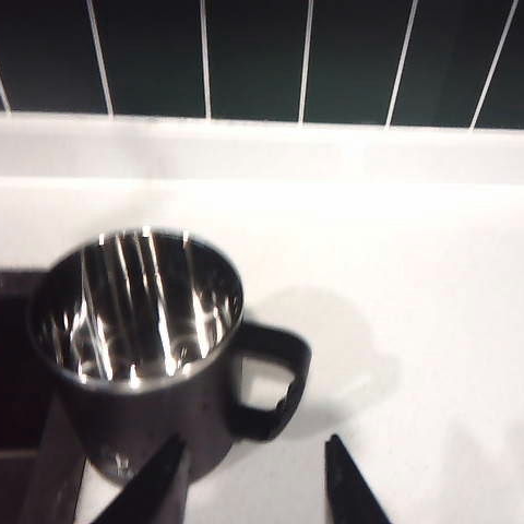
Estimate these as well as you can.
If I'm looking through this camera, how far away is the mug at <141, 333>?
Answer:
25 centimetres.
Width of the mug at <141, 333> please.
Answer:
8 centimetres.
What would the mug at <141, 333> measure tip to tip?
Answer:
13 centimetres.
